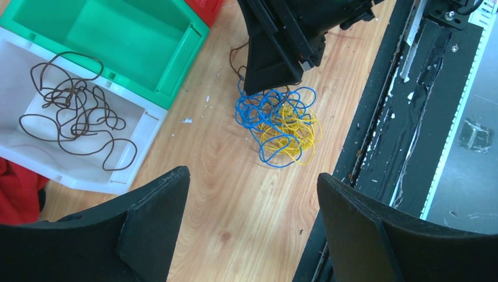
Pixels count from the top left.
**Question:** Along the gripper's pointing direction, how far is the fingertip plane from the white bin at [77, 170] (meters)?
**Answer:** 0.077 meters.

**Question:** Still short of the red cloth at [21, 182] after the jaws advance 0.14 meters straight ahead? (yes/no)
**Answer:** No.

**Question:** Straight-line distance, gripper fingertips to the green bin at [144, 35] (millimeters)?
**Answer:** 303 millimeters.

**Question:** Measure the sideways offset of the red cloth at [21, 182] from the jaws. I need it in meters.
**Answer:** 0.275 meters to the left.

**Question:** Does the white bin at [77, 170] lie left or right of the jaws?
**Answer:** Left.

